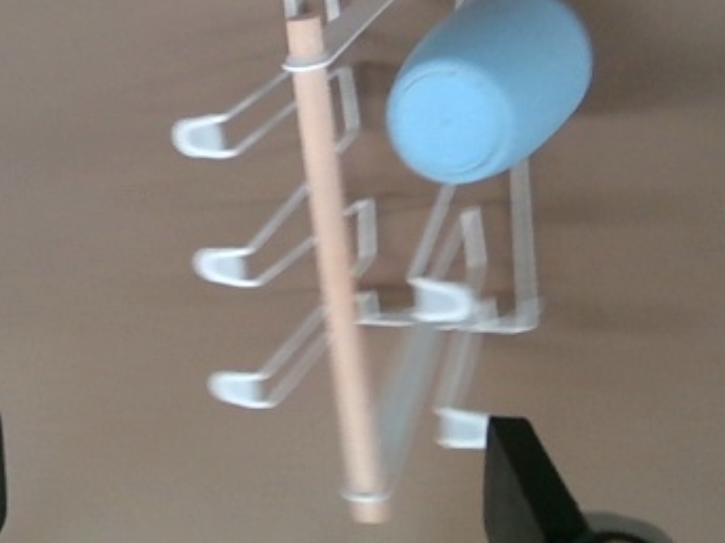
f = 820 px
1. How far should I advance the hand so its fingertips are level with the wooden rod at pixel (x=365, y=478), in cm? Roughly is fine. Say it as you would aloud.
Twenty-two centimetres.
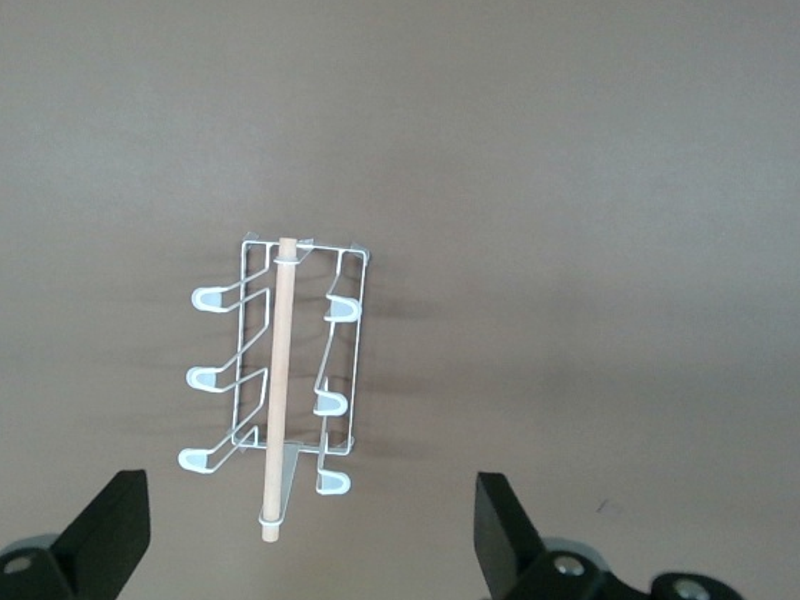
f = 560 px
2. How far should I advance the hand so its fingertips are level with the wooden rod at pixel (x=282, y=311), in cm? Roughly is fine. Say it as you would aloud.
Twenty-seven centimetres.
